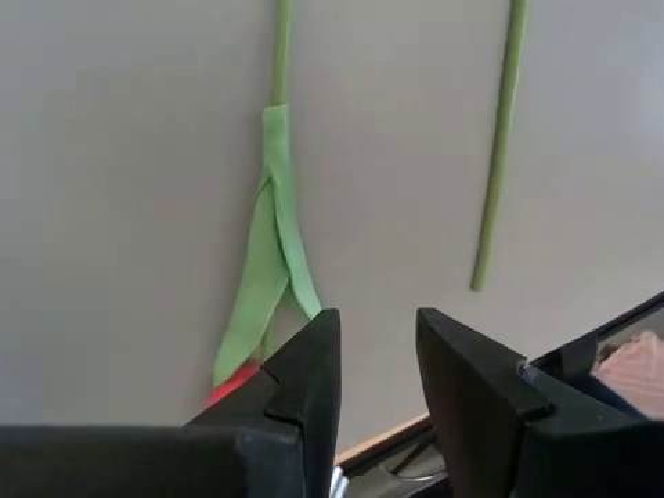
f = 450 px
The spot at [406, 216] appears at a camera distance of 18.9 cm.
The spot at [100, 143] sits 13.7 cm from the camera.
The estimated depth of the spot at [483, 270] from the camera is 21.8 cm.
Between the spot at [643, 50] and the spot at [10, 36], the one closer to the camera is the spot at [10, 36].
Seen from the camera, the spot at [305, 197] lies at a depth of 16.9 cm.
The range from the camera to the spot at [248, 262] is 17.1 cm.
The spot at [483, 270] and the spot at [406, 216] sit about 5.7 cm from each other.
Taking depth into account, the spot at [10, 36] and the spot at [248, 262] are 9.7 cm apart.
